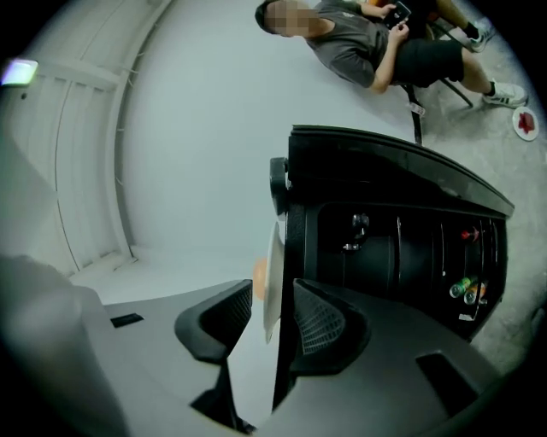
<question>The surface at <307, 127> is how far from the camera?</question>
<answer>The camera is separated from the surface at <307, 127> by 3.5 inches.</answer>
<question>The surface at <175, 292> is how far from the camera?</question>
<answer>The camera is separated from the surface at <175, 292> by 29.3 inches.</answer>
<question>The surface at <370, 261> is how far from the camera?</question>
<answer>The camera is separated from the surface at <370, 261> by 14.5 inches.</answer>
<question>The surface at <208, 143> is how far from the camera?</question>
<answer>The camera is separated from the surface at <208, 143> by 27.7 inches.</answer>
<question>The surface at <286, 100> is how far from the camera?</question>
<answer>The camera is separated from the surface at <286, 100> by 23.5 inches.</answer>
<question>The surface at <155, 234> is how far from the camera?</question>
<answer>The camera is separated from the surface at <155, 234> by 36.9 inches.</answer>
